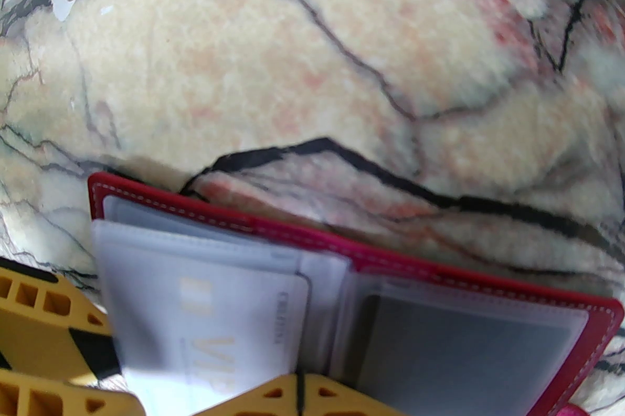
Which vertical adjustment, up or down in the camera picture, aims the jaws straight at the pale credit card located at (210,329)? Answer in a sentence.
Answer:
The gripper should go up.
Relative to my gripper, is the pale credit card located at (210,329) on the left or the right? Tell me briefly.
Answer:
Should be left.
